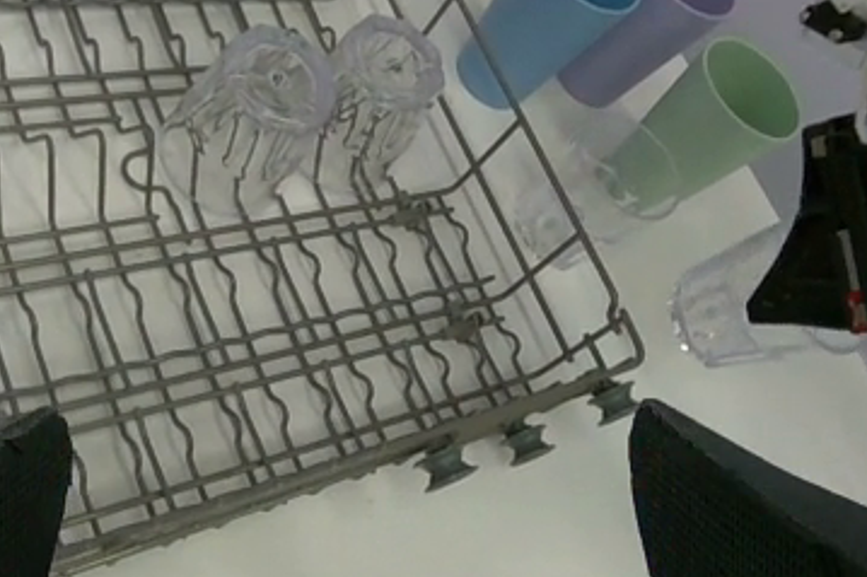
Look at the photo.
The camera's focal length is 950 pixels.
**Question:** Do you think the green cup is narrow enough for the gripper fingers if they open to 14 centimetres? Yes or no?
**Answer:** yes

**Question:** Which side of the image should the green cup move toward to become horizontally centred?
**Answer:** left

